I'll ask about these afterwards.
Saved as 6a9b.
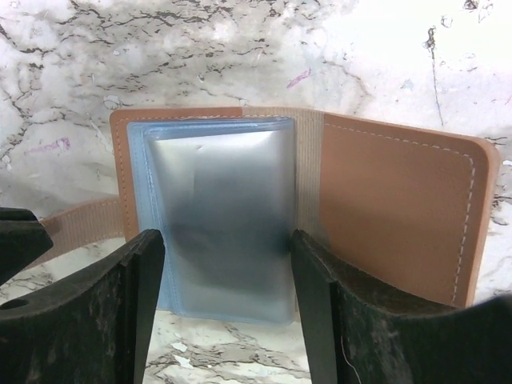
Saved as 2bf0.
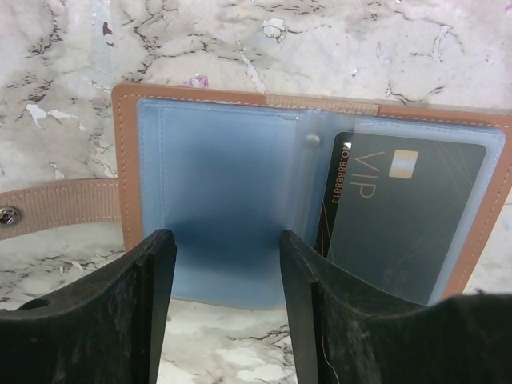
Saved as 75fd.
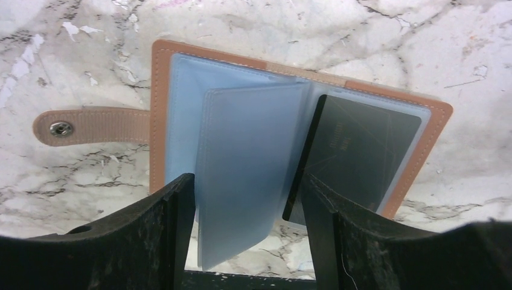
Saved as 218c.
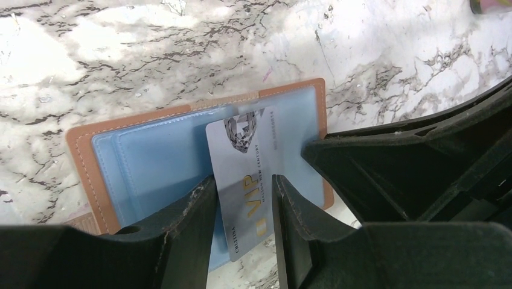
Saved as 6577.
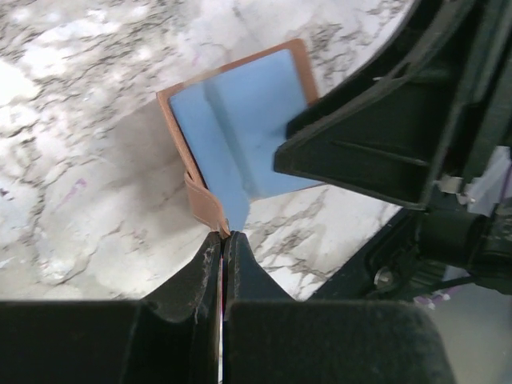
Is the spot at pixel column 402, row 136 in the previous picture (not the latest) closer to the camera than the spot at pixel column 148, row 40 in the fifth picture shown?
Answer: yes
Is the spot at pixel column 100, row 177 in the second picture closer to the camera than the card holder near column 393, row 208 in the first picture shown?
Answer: no
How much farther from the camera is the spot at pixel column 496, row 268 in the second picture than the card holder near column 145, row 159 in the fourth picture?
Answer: 0.035 meters
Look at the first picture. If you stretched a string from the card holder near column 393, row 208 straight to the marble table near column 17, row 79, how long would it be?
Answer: 0.172 meters
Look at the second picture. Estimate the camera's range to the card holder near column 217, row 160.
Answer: 0.141 meters
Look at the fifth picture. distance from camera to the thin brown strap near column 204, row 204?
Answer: 0.159 meters
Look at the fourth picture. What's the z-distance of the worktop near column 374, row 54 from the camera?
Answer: 0.218 meters
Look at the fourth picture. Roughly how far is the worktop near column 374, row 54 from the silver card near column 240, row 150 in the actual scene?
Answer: 0.150 meters
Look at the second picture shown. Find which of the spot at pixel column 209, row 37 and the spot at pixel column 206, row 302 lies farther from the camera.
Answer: the spot at pixel column 206, row 302
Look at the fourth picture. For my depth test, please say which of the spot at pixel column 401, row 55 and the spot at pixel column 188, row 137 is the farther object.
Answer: the spot at pixel column 401, row 55
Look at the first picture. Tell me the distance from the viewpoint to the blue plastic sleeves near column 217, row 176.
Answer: 0.140 meters
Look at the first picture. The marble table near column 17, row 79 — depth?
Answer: 0.154 meters
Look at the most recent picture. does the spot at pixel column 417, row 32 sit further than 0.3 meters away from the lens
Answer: no
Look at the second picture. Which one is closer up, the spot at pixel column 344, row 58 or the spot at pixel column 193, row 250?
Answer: the spot at pixel column 344, row 58
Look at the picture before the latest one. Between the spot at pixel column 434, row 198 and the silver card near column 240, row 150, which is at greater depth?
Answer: the silver card near column 240, row 150
